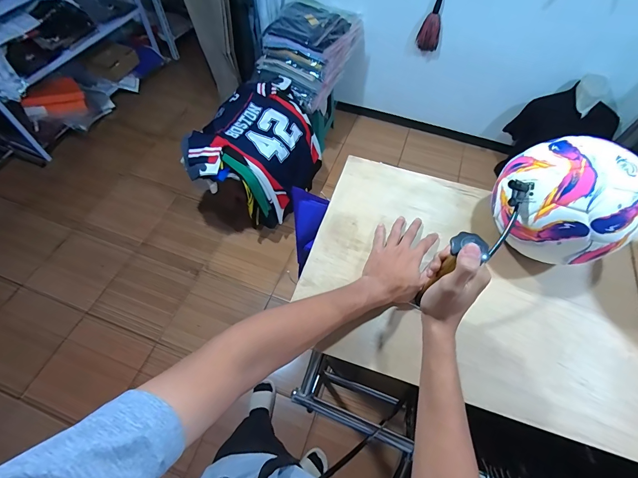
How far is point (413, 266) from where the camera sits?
53.3cm

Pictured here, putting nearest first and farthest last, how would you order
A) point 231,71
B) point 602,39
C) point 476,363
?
1. point 476,363
2. point 602,39
3. point 231,71

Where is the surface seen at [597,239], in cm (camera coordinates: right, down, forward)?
(39.6, 0.1, 46.0)

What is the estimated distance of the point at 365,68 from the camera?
1.950m

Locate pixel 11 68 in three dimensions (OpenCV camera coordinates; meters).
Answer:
(-1.455, -0.807, 1.527)

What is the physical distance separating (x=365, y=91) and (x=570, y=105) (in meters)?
1.090

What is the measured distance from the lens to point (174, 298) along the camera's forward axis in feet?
5.217

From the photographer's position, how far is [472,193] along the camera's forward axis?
26.38 inches

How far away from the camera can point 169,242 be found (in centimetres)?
181.7

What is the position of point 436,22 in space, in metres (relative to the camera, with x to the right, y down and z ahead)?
(0.575, -1.064, 1.587)

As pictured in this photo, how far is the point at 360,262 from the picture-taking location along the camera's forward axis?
57.5 cm

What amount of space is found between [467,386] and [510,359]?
0.269 ft

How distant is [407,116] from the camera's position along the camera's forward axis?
6.812 feet

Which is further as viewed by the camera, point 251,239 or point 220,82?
point 220,82

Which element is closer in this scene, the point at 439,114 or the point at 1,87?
the point at 1,87

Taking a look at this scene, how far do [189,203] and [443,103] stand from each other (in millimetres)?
1627

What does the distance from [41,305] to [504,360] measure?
188.8 centimetres

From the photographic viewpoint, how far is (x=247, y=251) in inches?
69.95

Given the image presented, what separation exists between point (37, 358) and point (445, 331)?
71.71 inches

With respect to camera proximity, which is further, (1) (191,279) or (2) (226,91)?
(2) (226,91)

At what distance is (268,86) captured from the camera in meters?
1.518

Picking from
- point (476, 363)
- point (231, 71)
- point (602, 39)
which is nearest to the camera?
point (476, 363)

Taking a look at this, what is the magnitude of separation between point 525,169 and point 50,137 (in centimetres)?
234.5
